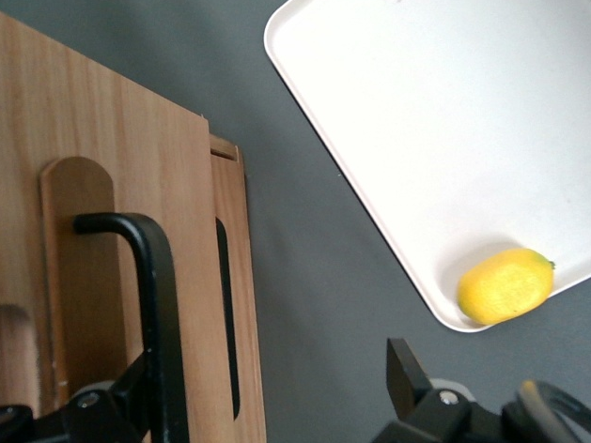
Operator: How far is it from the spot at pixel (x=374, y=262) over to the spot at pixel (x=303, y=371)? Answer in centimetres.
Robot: About 14.6 centimetres.
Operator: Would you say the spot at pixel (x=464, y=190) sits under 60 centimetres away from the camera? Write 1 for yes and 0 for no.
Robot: 1
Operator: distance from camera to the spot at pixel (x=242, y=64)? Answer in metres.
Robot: About 0.404 metres.
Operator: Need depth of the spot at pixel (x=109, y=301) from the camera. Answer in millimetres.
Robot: About 144 millimetres.
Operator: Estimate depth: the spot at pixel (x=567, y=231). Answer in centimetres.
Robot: About 32.1 centimetres.
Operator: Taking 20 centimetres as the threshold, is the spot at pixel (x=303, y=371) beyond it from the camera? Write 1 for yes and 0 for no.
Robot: 1
